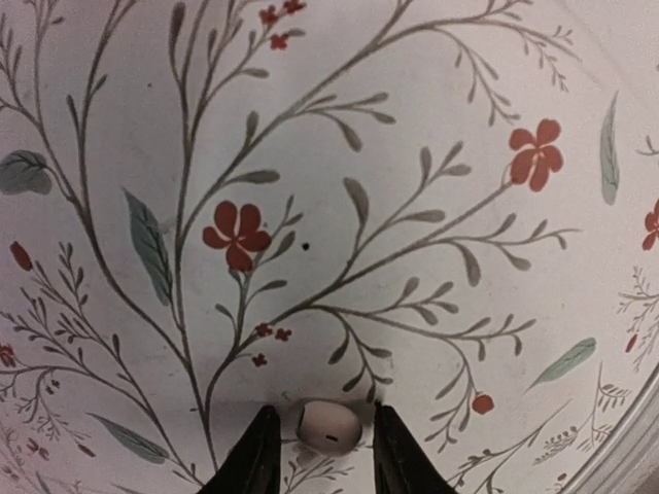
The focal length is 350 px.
What's the depth to pixel x=254, y=473? Report lengths in mm. A rough figure will do. Answer in a sentence.
Answer: Along the camera's viewing axis, pixel x=254, y=473 is 61 millimeters out.
In this photo, does pixel x=461, y=31 lie less than 120 millimeters from the point the shot was taken from?
Answer: yep
Estimate the real-world distance between pixel x=56, y=163 and pixel x=372, y=439. Report lengths in mm. A rough figure will do. Answer in a sentence.
Answer: The direct distance between pixel x=56, y=163 and pixel x=372, y=439 works out to 120 millimeters.
From where this photo was taken, how far away is pixel x=56, y=163? Report lengths in mm. A rough figure will do. Answer in a sentence.
Answer: From where the picture was taken, pixel x=56, y=163 is about 67 millimeters away.
Measure pixel x=251, y=248 to pixel x=41, y=97, straight line. Report lengths in mm. A rough figure will do. Answer in a sentence.
Answer: Going straight from pixel x=251, y=248 to pixel x=41, y=97 covers 66 millimeters.
Say whether pixel x=251, y=248 is located less than 52 millimeters from the camera that shot this.
Answer: nope
